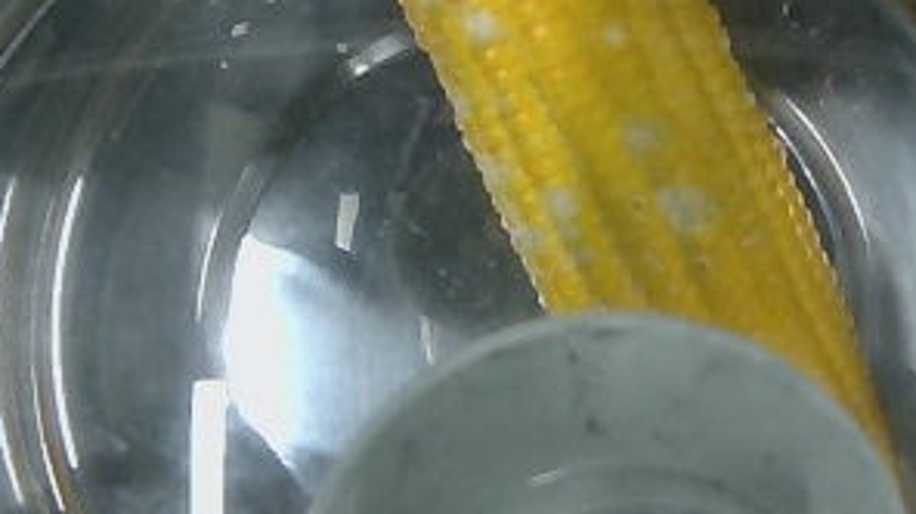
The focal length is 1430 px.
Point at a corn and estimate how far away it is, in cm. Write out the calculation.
Pixel: (558, 13)
Edge pixels: (505, 228), (757, 109)
Span in pixels = √((757 − 505)² + (228 − 109)²) = 279 px
Physical span ≈ 4.6 cm
Depth = focal length × physical span ÷ span in pixels = 1430 × 4.6 ÷ 279 = 23.6 cm
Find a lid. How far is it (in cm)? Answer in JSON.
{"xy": [85, 202], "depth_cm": 25.4}
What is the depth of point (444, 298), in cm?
29.2
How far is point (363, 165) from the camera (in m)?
0.290
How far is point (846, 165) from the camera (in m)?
0.278
